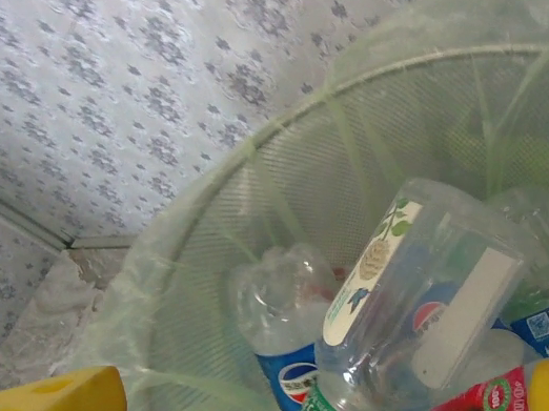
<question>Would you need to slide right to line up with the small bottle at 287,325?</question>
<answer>No.</answer>
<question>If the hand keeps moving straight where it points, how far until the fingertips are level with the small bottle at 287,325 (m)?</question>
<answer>About 0.11 m.</answer>
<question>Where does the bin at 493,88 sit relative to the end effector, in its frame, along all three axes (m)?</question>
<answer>Right 0.09 m; up 0.05 m; forward 0.17 m.</answer>
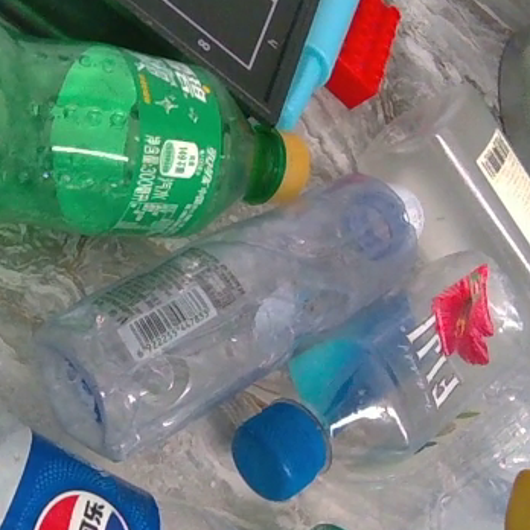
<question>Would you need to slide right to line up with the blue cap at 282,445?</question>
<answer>Yes.</answer>
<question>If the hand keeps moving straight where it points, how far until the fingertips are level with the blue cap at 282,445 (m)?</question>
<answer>About 0.09 m.</answer>
